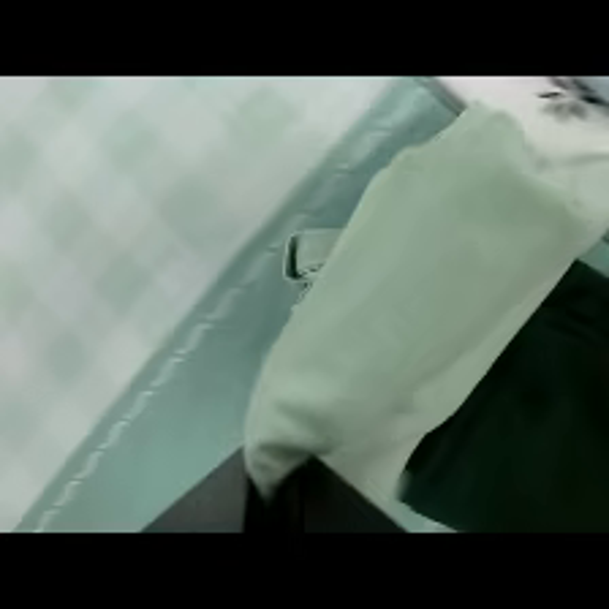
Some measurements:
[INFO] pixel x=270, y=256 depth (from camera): 457 mm.
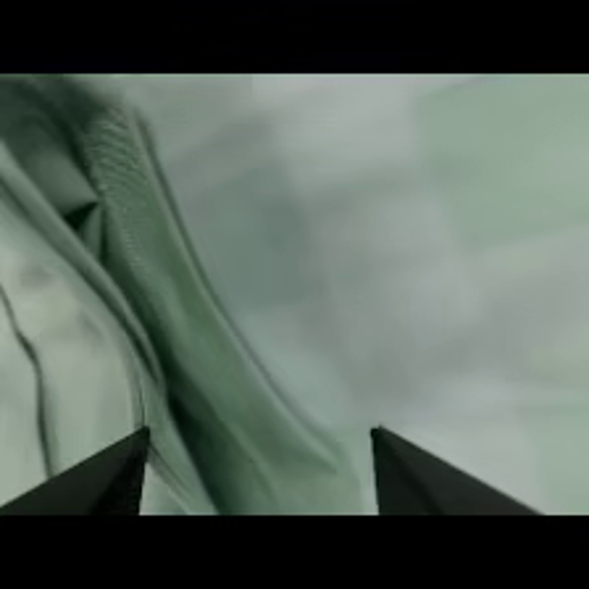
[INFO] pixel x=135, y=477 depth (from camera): 177 mm.
